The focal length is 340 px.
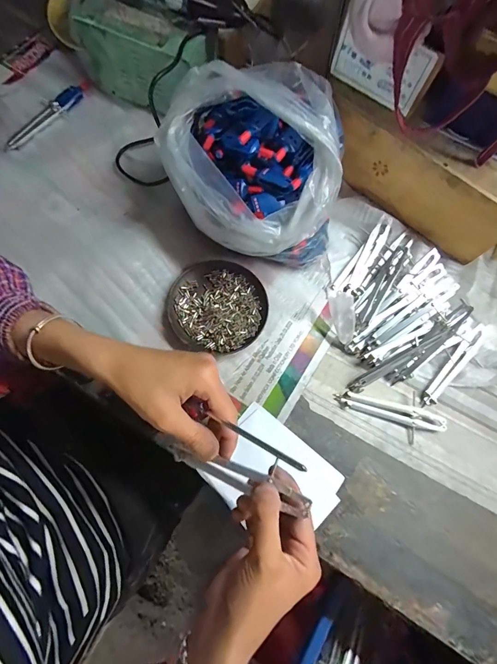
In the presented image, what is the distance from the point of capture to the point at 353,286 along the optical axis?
44.2 cm

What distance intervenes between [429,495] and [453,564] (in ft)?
0.217

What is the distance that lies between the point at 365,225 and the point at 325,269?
0.084m

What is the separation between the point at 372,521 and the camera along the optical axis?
0.367 meters

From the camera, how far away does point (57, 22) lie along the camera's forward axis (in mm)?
521

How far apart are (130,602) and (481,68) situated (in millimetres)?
1204

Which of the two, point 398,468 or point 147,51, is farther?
point 147,51

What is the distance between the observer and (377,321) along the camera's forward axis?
41.8cm

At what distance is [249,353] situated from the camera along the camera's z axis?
410 mm

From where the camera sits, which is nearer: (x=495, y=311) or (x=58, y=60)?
(x=495, y=311)

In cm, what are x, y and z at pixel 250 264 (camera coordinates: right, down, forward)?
(0.2, -8.5, 43.3)

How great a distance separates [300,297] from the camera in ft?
1.438

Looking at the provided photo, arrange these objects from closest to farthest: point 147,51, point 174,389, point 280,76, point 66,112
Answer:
point 174,389 < point 280,76 < point 147,51 < point 66,112

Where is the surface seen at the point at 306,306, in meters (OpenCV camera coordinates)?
(0.074, -0.032, 0.435)

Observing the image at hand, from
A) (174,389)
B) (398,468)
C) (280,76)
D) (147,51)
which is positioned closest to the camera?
(174,389)

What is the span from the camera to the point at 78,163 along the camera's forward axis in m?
0.469

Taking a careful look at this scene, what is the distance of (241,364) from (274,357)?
1.60 inches

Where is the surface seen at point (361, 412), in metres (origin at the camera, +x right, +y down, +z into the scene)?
(0.132, 0.094, 0.399)

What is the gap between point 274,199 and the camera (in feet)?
1.192

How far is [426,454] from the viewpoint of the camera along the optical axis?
1.278ft

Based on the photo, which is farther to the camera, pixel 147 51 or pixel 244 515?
pixel 147 51

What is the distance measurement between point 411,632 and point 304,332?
1.365 ft

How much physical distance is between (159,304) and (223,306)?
7.8cm
